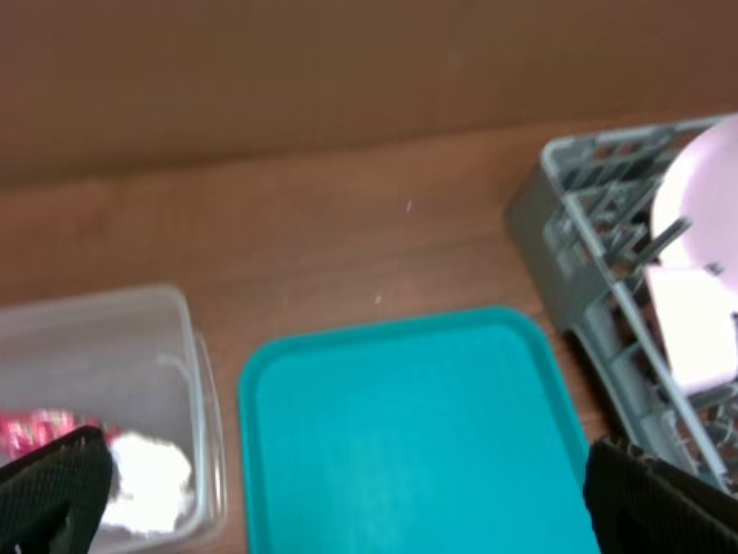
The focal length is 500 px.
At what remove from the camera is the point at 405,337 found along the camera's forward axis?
504mm

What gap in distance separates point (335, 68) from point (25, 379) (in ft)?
1.399

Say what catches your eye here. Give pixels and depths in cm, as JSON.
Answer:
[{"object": "red wrapper", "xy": [13, 423], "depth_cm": 40.1}, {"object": "white tissue", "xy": [151, 468], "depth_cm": 39.2}]

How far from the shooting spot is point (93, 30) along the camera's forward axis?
0.425 meters

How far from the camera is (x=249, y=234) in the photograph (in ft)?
1.805

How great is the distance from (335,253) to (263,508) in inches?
10.37

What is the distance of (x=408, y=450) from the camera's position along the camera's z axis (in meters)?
0.452

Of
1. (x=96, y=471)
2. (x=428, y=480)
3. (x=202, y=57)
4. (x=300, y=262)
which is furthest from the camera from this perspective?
(x=300, y=262)

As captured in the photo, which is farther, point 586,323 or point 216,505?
point 586,323

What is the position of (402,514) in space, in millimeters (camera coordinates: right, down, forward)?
(28, 203, 426)

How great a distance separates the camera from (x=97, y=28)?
42.4 cm

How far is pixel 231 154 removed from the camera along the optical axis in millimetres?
594

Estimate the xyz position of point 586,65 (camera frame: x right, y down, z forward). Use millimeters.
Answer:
(258, -251, 601)

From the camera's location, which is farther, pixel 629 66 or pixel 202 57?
pixel 629 66

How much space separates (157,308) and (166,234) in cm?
17.6

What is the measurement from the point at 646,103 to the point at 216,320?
2.072ft

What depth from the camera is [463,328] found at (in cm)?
51.4

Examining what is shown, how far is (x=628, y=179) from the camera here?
1.964ft
